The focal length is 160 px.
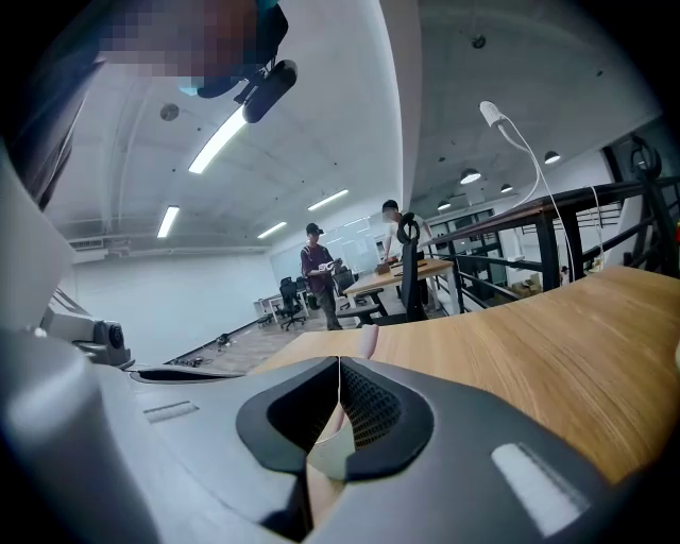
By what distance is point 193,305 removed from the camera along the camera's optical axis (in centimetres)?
349.6

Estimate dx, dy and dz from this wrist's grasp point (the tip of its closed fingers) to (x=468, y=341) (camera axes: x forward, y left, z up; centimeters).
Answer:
(15.3, -26.2, -7.9)

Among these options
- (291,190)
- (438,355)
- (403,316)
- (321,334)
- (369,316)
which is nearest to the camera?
(438,355)

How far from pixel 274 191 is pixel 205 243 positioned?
8.246 ft

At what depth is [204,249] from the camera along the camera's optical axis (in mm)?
3772

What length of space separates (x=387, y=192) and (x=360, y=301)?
3325 mm

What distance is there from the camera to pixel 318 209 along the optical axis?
5171mm

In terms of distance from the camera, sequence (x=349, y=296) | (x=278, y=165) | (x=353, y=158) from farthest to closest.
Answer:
(x=353, y=158) → (x=278, y=165) → (x=349, y=296)

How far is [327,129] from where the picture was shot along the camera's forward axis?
2.351m

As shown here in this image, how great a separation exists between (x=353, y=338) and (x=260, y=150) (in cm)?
351.8

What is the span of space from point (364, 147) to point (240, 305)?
18.761ft

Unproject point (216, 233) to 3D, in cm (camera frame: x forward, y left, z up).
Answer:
(416.3, 383.1, 131.7)

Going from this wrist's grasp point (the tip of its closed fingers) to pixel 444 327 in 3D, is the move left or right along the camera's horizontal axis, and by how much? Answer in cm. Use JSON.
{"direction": "right", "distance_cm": 26.3}

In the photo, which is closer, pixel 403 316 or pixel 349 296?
pixel 403 316

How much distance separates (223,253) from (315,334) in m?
5.659

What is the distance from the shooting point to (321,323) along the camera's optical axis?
10.679 feet

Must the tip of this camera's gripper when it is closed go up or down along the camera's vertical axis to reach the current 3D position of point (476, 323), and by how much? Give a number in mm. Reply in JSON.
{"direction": "down", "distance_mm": 59}

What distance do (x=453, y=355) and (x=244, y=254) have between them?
20.857 feet

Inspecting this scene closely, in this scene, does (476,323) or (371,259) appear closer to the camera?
(476,323)

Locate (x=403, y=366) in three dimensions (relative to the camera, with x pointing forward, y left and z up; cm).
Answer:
(27.3, -12.0, -17.2)

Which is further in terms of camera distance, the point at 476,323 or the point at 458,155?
the point at 458,155

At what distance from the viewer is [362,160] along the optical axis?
141.37 inches

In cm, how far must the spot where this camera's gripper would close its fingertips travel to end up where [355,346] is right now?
33.4

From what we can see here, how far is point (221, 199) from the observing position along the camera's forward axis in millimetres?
3265

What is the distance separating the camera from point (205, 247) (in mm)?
3804

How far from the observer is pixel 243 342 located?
3301 mm

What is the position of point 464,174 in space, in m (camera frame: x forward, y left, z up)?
(2.615, -2.679, 2.180)
